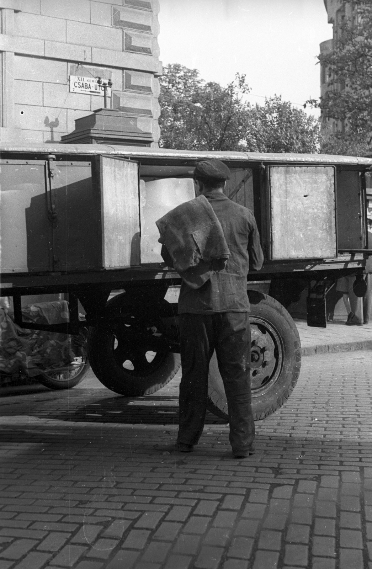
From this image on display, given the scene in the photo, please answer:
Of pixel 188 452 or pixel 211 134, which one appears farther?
pixel 211 134

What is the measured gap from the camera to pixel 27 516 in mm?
3547

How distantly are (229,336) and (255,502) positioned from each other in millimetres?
1247

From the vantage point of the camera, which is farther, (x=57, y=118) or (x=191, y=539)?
(x=57, y=118)

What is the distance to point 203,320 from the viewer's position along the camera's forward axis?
181 inches

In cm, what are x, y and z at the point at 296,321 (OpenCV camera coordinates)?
(203, 69, 1301)

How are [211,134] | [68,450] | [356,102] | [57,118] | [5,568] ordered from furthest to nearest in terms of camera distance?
[211,134], [356,102], [57,118], [68,450], [5,568]

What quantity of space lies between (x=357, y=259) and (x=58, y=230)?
266 centimetres

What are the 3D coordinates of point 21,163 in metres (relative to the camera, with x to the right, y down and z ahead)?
(-1.16, -0.85, 4.96)

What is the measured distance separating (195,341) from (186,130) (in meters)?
33.6

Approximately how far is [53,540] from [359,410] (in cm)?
346

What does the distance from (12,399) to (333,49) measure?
2109cm

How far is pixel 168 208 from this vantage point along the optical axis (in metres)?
5.76

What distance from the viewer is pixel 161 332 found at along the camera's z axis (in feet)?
19.5

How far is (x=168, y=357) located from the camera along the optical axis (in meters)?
6.77

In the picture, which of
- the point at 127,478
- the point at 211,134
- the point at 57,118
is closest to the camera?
the point at 127,478

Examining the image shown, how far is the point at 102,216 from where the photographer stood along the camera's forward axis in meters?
4.96

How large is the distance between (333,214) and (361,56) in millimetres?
20056

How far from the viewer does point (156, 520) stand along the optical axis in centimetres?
341

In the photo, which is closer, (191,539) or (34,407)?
(191,539)

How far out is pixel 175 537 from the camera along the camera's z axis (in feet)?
10.5

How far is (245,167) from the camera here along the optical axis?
5758mm

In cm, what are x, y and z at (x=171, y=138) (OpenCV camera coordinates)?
(-79, -778, 3766)
